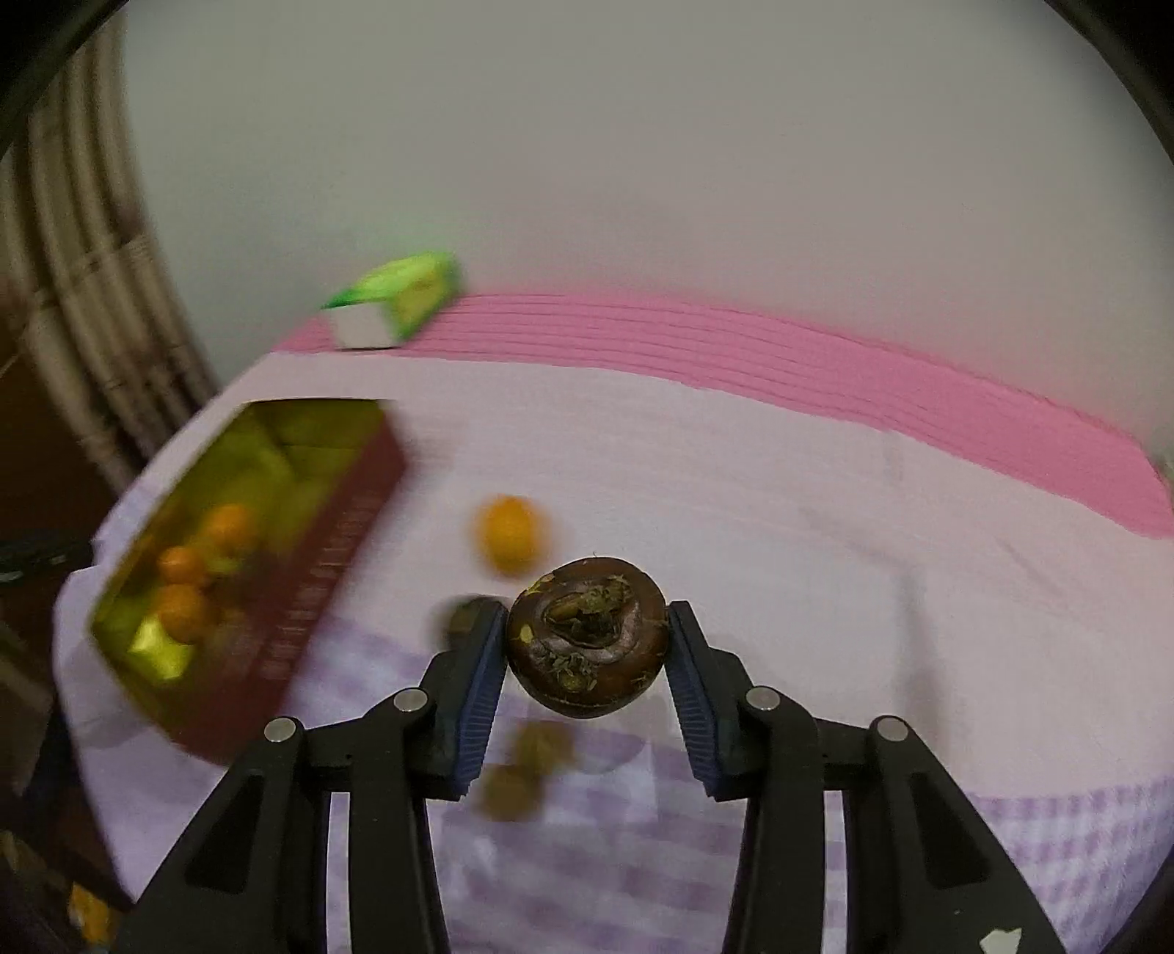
Compare the depth of the orange citrus fruit at (510, 538) and the dark brown round fruit at (587, 636); which is closer to the camera?
dark brown round fruit

teleop here, will the orange citrus fruit at (510, 538) fit between the pads at 0.05 meters open?
yes

From where this photo was taken, how far away is the gold-lined tin at (243, 455)? [metres]
0.301

